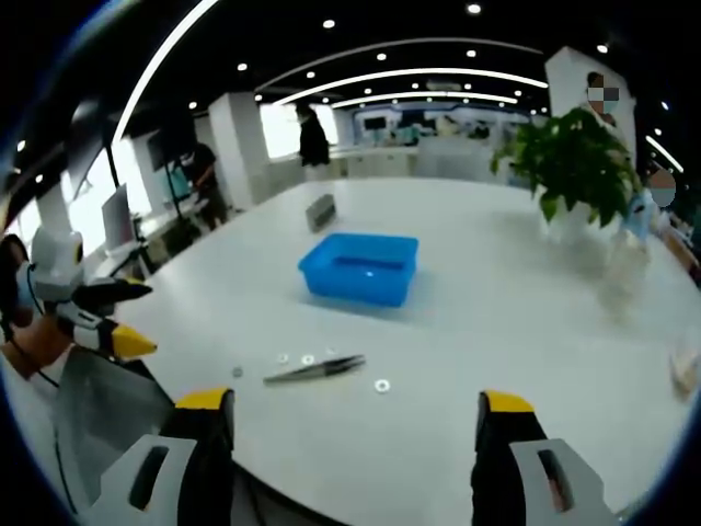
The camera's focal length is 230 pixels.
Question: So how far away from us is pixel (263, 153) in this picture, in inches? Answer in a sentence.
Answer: From the lens, pixel (263, 153) is about 147.3 inches away.

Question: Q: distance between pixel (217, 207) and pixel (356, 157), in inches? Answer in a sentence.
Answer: The 3D distance between pixel (217, 207) and pixel (356, 157) comes to 70.4 inches.

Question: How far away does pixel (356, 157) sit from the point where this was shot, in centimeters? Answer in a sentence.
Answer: In this image, the depth of pixel (356, 157) is roughly 262.4 centimeters.

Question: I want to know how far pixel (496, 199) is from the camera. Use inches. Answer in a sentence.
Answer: Pixel (496, 199) sits 26.3 inches from the camera.

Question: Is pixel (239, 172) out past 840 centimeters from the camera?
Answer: no

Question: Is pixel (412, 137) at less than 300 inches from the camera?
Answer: yes

